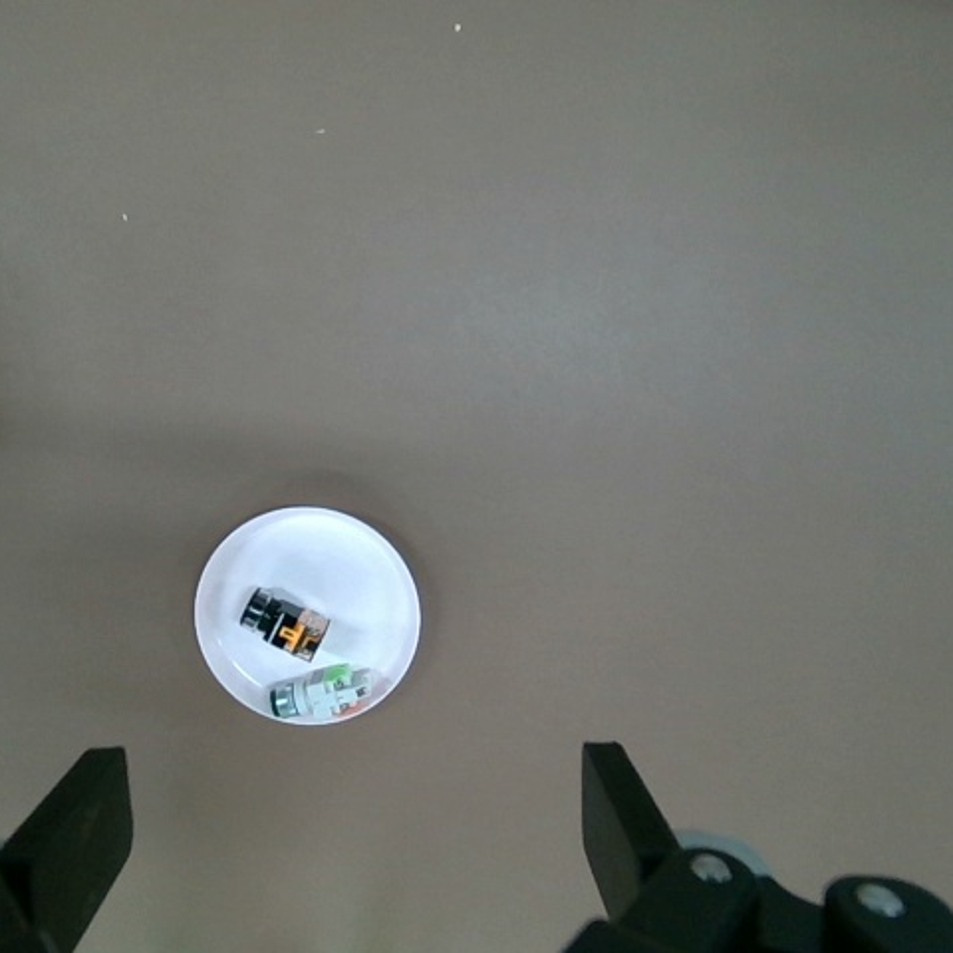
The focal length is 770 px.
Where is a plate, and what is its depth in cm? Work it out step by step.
Pixel: (318, 556)
Opposite edges: (195, 615), (419, 615)
Span in the image = 419 - 195 = 224 px
Real span ≈ 18.4 cm
Depth = focal length · real span / span in the image = 770 · 18.4 / 224 = 63.2 cm
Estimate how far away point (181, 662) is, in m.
0.65
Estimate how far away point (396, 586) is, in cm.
63.1
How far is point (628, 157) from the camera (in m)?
0.59
